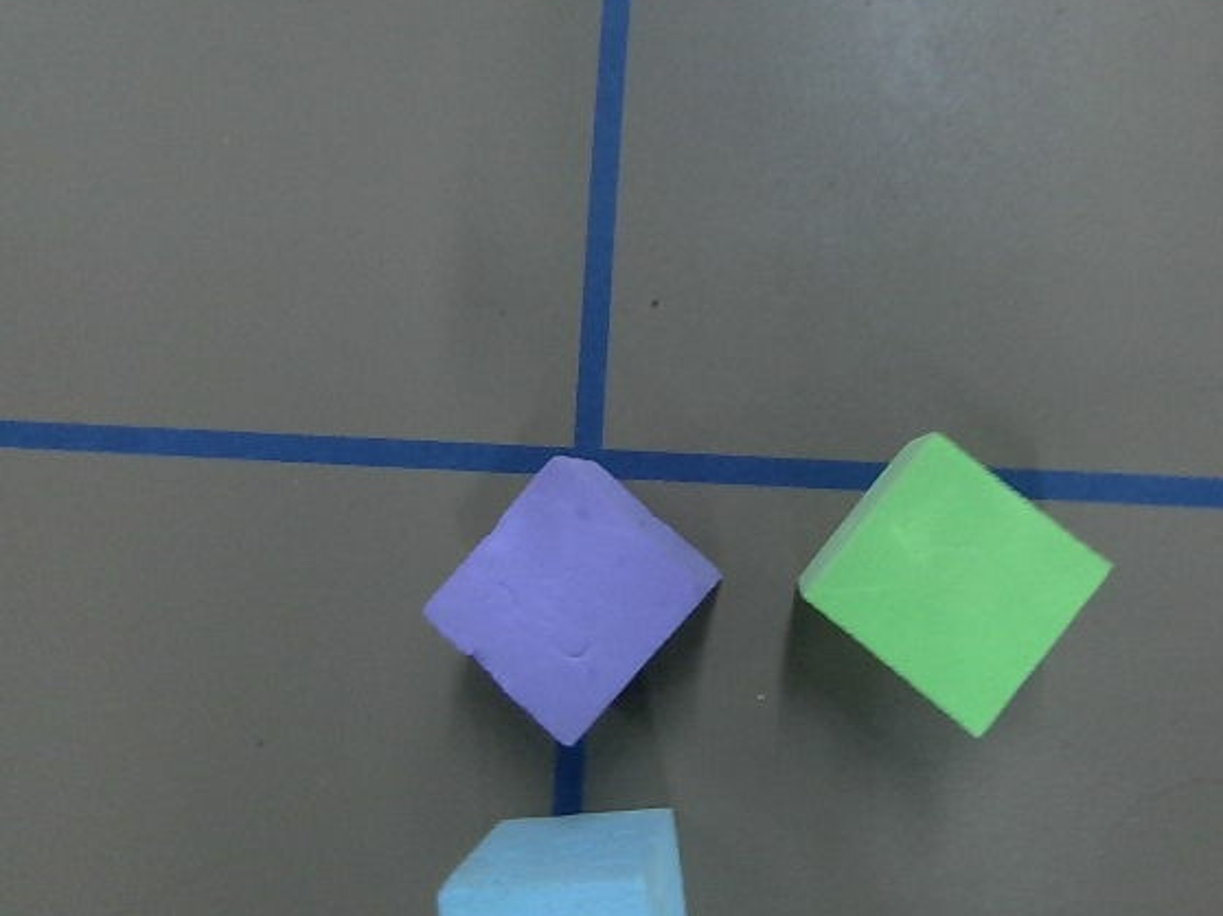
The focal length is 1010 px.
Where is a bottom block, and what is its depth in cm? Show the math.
Location: (577, 882)
Edge pixels: (448, 880), (680, 880)
Size in the image = 680 - 448 = 232 px
Actual size ~ 6.8 cm
Depth = focal length * actual size / size in the image = 1010 * 6.8 / 232 = 29.6 cm
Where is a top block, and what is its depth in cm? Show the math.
Location: (573, 592)
Edge pixels: (495, 528), (646, 661)
Size in the image = sqrt((646 - 495)**2 + (661 - 528)**2) = 201 px
Actual size ~ 5.8 cm
Depth = focal length * actual size / size in the image = 1010 * 5.8 / 201 = 29.1 cm
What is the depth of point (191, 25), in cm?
37.4
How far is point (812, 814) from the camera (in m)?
0.335
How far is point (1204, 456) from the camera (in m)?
0.332
